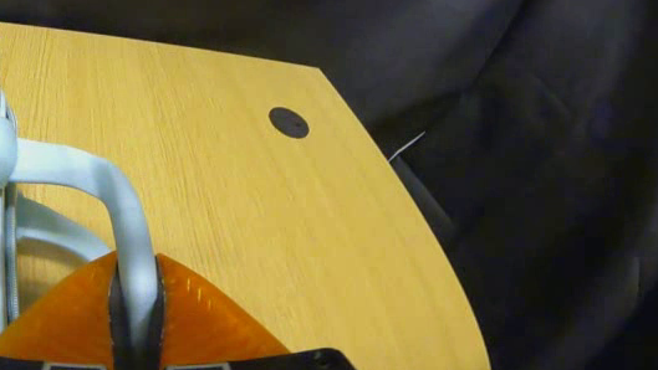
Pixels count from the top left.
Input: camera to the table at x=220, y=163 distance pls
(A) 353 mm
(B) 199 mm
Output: (A) 353 mm
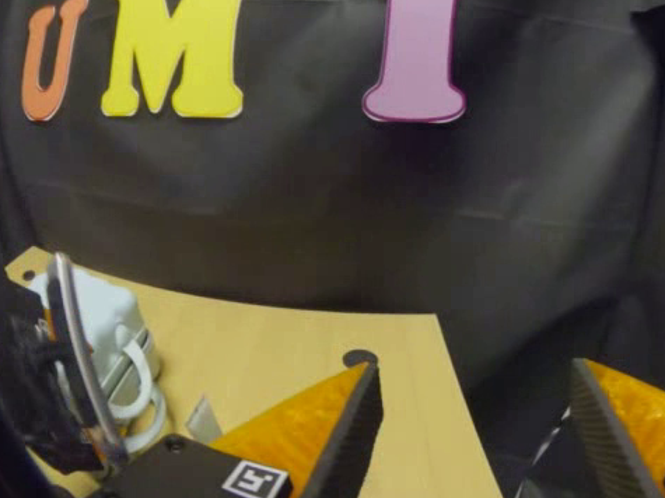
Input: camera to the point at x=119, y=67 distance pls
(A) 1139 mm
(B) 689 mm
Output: (B) 689 mm
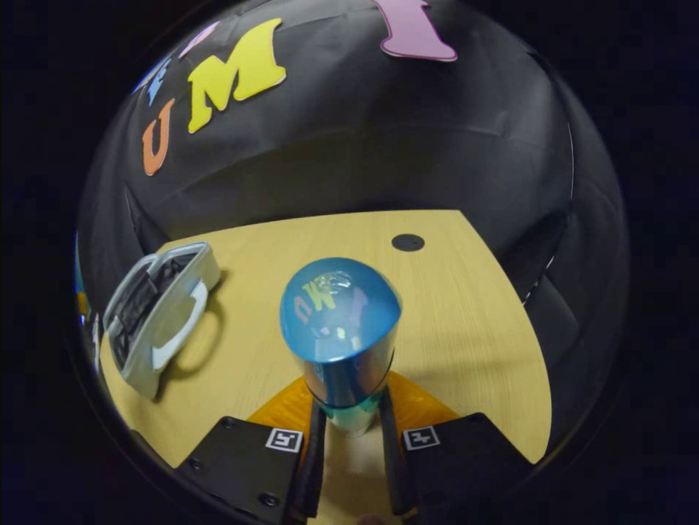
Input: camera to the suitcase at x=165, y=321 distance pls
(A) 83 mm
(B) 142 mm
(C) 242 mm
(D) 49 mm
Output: (C) 242 mm
